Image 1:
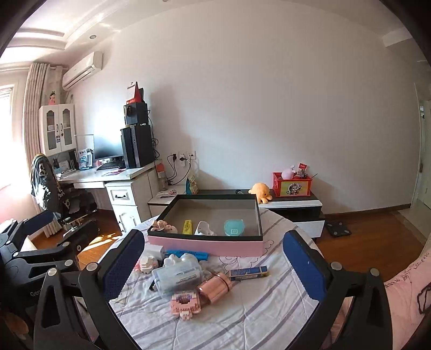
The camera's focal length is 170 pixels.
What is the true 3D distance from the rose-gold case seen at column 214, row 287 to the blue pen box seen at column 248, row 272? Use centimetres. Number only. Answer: 8.1
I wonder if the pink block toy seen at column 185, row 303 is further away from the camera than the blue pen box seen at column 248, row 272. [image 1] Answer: no
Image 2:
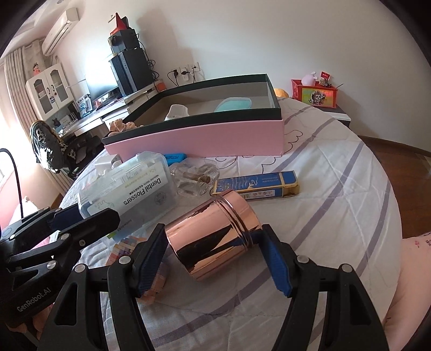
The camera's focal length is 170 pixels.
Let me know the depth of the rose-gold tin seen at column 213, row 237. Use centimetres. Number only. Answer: 9.4
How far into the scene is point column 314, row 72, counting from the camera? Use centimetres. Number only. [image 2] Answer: 81.6
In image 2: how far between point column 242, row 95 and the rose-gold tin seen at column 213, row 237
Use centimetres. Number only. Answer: 35.5
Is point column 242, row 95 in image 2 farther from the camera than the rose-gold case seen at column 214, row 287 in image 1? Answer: yes
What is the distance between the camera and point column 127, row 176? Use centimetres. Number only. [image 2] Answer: 11.6
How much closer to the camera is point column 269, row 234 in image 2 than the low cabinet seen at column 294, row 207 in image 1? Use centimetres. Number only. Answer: 107.5
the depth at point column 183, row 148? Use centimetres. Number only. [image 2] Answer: 21.2
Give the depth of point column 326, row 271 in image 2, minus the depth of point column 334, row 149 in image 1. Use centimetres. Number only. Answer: -123.7
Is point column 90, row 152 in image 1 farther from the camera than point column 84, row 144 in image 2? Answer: yes
